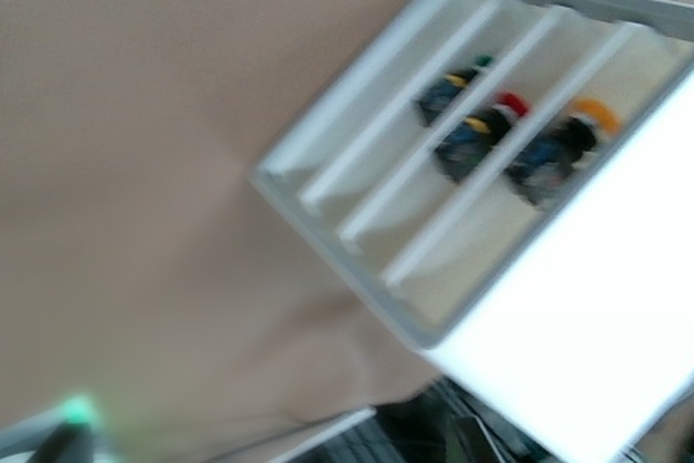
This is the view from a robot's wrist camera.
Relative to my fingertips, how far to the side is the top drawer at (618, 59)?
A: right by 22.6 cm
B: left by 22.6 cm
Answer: A: right by 22.6 cm
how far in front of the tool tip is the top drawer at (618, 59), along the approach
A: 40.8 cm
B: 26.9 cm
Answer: B: 26.9 cm
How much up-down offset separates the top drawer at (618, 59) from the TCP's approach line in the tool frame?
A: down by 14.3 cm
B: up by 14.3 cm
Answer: B: up by 14.3 cm
